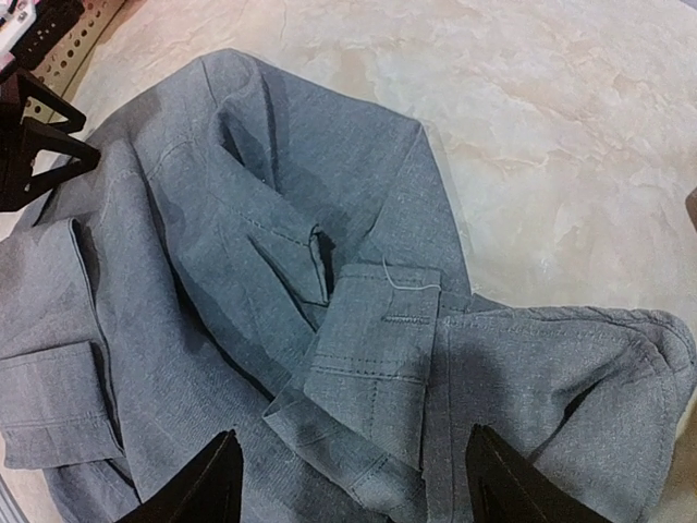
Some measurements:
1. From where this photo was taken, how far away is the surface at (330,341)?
155 mm.
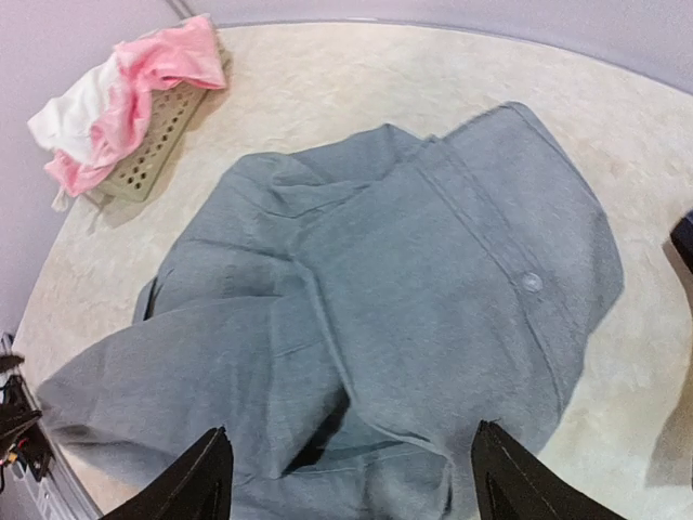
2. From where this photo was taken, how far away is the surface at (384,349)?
214 mm.
